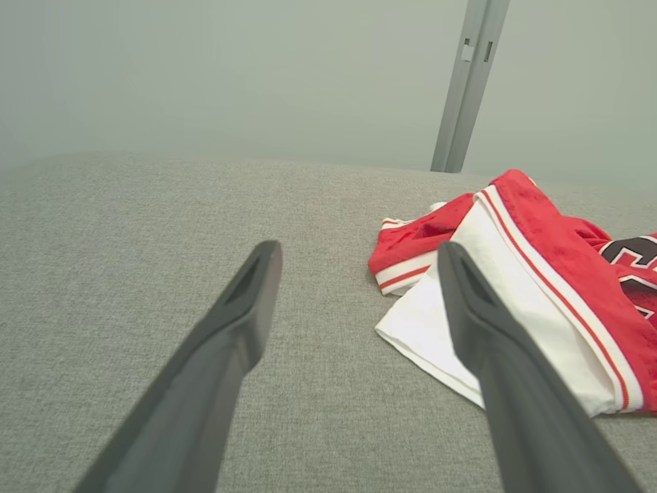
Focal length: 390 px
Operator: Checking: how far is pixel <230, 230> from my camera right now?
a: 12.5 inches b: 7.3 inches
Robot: a
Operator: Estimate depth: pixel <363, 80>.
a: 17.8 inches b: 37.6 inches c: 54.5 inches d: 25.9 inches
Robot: d
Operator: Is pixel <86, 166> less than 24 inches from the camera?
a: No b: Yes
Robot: b
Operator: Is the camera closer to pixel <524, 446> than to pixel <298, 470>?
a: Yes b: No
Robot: a
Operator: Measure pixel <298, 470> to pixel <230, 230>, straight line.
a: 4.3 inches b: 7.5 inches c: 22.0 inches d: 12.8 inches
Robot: b
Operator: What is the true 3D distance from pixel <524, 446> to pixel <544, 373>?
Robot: 0.6 inches
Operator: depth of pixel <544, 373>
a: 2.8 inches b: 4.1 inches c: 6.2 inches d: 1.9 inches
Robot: a
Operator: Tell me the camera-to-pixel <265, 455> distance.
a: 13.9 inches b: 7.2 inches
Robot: b
